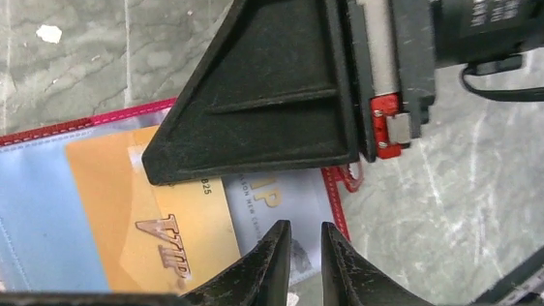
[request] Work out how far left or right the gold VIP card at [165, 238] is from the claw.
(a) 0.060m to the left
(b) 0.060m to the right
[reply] (a) 0.060m to the left
